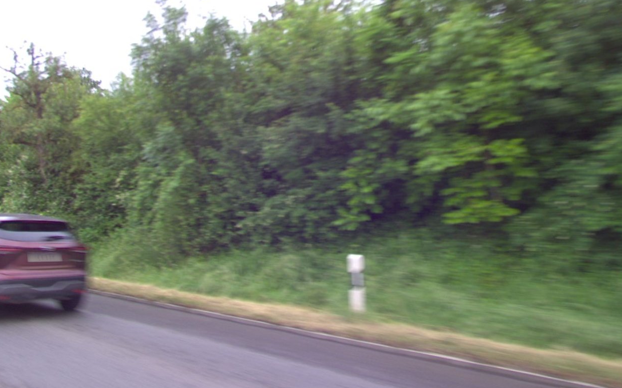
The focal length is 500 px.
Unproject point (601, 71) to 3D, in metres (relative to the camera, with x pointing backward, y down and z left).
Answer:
(-8.85, -2.01, -4.89)

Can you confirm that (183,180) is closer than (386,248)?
No

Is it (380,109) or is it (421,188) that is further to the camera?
(421,188)

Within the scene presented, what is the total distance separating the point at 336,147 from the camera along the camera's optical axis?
12.9 m

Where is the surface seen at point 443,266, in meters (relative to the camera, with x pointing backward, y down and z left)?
(-10.11, 1.41, -2.60)

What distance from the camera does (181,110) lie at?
15.1 metres

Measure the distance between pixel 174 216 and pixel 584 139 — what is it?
9807 millimetres

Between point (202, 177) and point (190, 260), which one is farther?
point (202, 177)

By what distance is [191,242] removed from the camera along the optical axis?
14.3 metres

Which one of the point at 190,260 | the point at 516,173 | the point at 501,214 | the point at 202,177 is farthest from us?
the point at 202,177

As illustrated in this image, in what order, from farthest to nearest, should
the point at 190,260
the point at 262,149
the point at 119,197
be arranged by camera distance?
the point at 119,197
the point at 262,149
the point at 190,260

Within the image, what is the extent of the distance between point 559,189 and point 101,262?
8.91 meters

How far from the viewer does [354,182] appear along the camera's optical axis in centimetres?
1173

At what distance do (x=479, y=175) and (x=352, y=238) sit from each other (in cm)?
346

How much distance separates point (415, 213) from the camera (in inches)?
501

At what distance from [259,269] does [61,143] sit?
1344 centimetres

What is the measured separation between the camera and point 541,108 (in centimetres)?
1070

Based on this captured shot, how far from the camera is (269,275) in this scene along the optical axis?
38.4 ft

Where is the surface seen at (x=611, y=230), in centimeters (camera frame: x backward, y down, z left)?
(-939, 65, -541)

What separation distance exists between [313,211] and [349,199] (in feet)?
3.12

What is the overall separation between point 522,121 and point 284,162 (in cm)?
544

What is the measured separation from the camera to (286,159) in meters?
12.4

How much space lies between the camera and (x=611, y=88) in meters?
9.45
